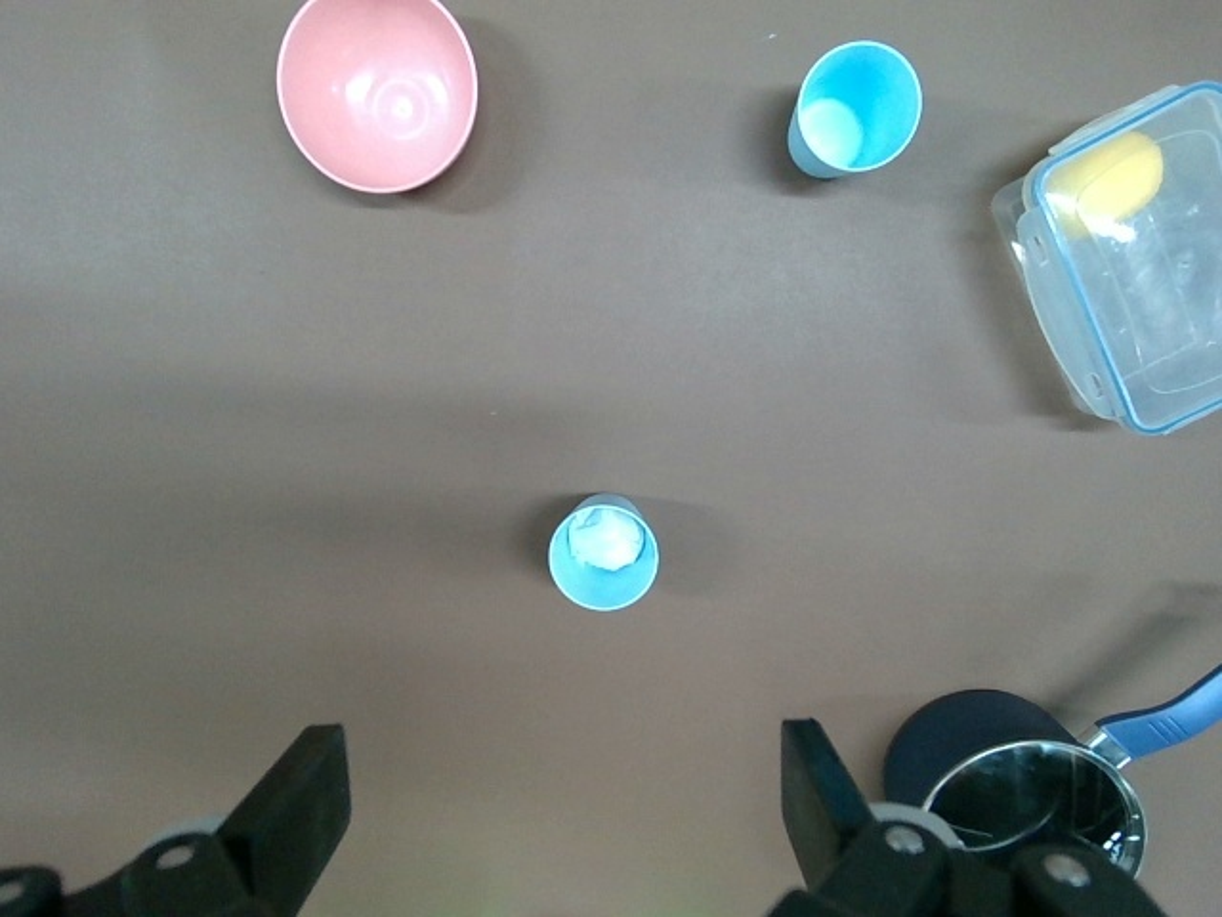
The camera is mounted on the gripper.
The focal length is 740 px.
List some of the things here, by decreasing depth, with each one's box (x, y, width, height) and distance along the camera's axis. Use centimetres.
blue plastic cup: [548, 493, 111, 118], 57.9 cm
white crumpled object: [569, 506, 76, 65], 57.7 cm
saucepan with blue handle: [884, 667, 338, 208], 57.1 cm
pink bowl: [277, 0, 200, 193], 51.6 cm
blue plastic cup: [789, 40, 133, 140], 51.0 cm
clear plastic container: [993, 82, 229, 352], 47.9 cm
yellow object: [1044, 132, 119, 105], 47.0 cm

